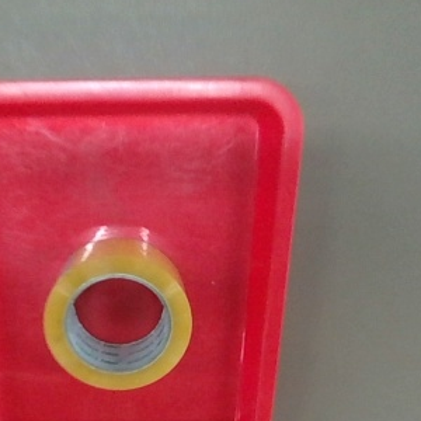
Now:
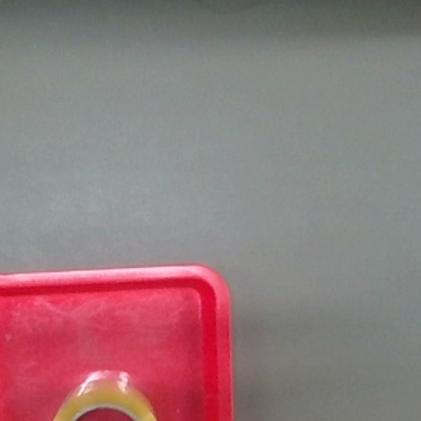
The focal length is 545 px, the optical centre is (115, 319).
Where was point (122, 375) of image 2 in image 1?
[144, 233]
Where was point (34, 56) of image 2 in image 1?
out of view
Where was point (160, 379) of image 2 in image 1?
[194, 241]
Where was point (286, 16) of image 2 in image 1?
out of view
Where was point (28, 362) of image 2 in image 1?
[20, 212]
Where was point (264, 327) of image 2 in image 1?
[342, 177]
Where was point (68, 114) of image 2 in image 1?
out of view
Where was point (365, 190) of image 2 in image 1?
out of view
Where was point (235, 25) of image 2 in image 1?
out of view
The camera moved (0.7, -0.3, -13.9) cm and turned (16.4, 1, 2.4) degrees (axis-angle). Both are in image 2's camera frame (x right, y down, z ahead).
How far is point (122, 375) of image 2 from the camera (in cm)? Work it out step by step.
Same point in image 1: (144, 233)
Lens distortion: small
Corrected for the turn = (144, 233) rotated by (-16.4, -1, -2.4) degrees = (134, 389)
Shift in y = 389 − 375 = 14 px
Pixels from centre = 389 − 319 = 70 px
Depth = (focal length × move down − pixels from centre × move ahead) ÷ shift = (545 × (-0.3) − 70 × (-13.9)) ÷ 14 = (-163.5 − (-973)) ÷ 14 = 809.5 ÷ 14 = 57.8 cm
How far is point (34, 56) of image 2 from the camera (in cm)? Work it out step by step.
Same point in image 1: out of view, so can't triangulate
Depth by eye ≈ 54.0 cm
